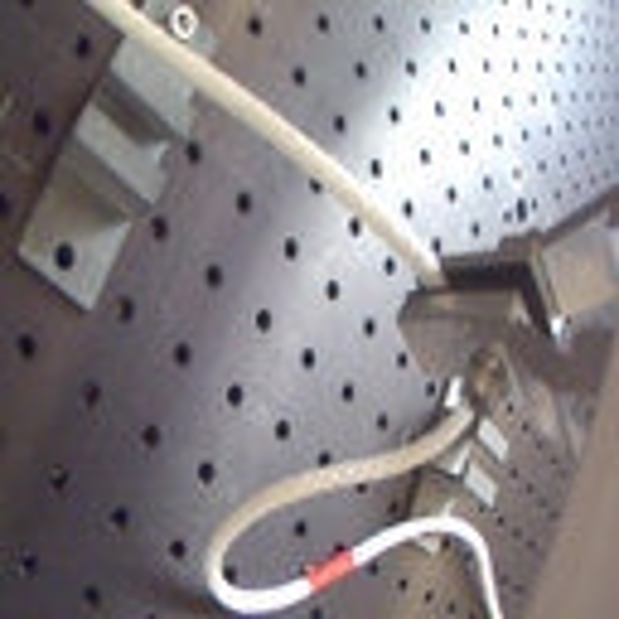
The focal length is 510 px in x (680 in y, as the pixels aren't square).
<question>Estimate the real-world distance between the small metal clip seen at [476, 486] and the larger metal clip seen at [113, 162]. [cm] A rough figure will do.</question>
<answer>The Euclidean distance from the small metal clip seen at [476, 486] to the larger metal clip seen at [113, 162] measures 20 cm.</answer>
<question>Relative to the camera, is the small metal clip seen at [476, 486] farther off than the point at [31, 408]?</question>
<answer>yes</answer>
<question>Is the larger metal clip seen at [113, 162] nearer than 5.8 cm to the camera or not?</question>
<answer>no</answer>
<question>Could you estimate how far the point at [311, 331] is from the camera? [cm] A rough figure will do.</question>
<answer>The camera sees the point at [311, 331] at a depth of 21 cm.</answer>
<question>Which one is more in the foreground, the point at [403, 500] or the point at [273, 297]?</question>
<answer>Checking the point at [403, 500] against the point at [273, 297], the one with less depth is the point at [273, 297].</answer>
<question>Looking at this photo, is the point at [278, 195] farther from the camera than the point at [587, 152]?</question>
<answer>no</answer>
